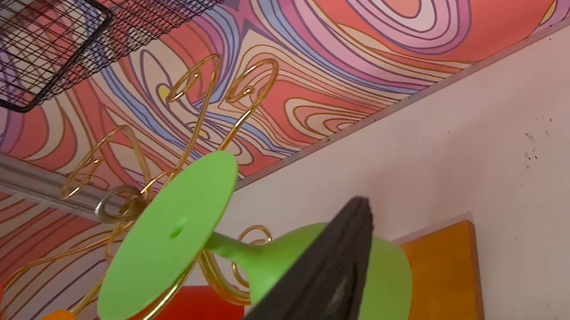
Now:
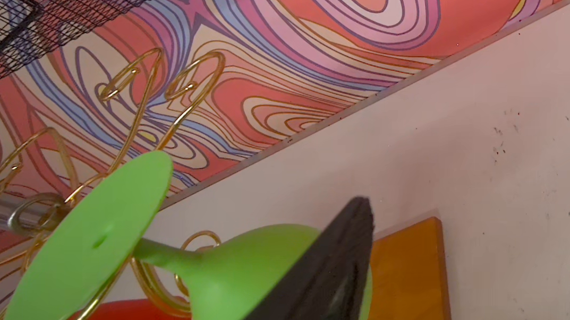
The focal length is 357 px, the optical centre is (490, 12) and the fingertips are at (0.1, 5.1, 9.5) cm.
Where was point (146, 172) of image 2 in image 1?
[213, 171]
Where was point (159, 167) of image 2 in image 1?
[225, 167]
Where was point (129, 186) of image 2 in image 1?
[199, 183]
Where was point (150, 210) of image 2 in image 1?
[220, 207]
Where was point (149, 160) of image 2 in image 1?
[214, 160]
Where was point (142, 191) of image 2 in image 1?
[211, 189]
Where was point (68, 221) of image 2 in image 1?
[147, 212]
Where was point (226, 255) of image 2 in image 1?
[281, 250]
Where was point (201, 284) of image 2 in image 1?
[259, 275]
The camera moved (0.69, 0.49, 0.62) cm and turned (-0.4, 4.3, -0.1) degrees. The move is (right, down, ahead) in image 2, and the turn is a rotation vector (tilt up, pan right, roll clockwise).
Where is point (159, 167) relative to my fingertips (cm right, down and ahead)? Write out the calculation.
Same point in image 1: (225, 167)
Lens distortion: small
With the camera's turn undone = (225, 167) rotated by (0.4, -4.3, 0.1) degrees = (182, 173)
Shift in x = 182 - 159 = 23 px
Pixels from centre = 182 - 490 = -308 px
Depth = (focal length × move right - pixels from centre × move ahead) / shift = (357 × 0.69 - (-308) × 0.62) / 23 = (246.33 - (-190.96)) / 23 = 437.29 / 23 = 19.0 cm
Right of the camera ≈ -17.6 cm
Down from the camera ≈ 7.7 cm
From the fingertips = (right, down, depth) - fingertips = (-17.6, 7.7, 19.0) - (0.1, 5.1, 9.5) = (-17.7, 2.6, 9.5) cm
Between the fingers? no
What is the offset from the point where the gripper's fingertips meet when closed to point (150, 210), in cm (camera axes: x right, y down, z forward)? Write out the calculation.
Same point in image 1: (220, 207)
Lens distortion: small
With the camera's turn undone = (220, 207) rotated by (0.4, -4.3, 0.1) degrees = (176, 215)
Shift in x = 176 - 150 = 26 px
Pixels from centre = 176 - 490 = -314 px
Depth = (focal length × move right - pixels from centre × move ahead) / shift = (357 × 0.69 - (-314) × 0.62) / 26 = (246.33 - (-194.68)) / 26 = 441.01 / 26 = 17.0 cm
Right of the camera ≈ -16.2 cm
Down from the camera ≈ 8.9 cm
From the fingertips = (right, down, depth) - fingertips = (-16.2, 8.9, 17.0) - (0.1, 5.1, 9.5) = (-16.3, 3.8, 7.5) cm
Between the fingers? no
